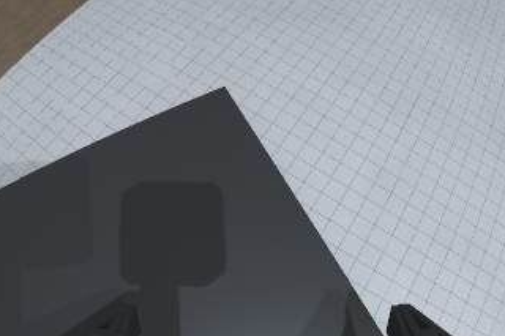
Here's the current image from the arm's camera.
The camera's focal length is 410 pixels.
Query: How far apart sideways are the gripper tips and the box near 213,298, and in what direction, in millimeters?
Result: Left 20 millimeters.
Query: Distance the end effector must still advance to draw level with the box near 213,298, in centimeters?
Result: Roughly 2.8 centimeters.
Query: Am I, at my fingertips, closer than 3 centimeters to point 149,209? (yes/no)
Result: No.
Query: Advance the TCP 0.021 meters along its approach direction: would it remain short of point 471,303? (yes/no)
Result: Yes.
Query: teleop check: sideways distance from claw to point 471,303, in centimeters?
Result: Right 10.5 centimeters.
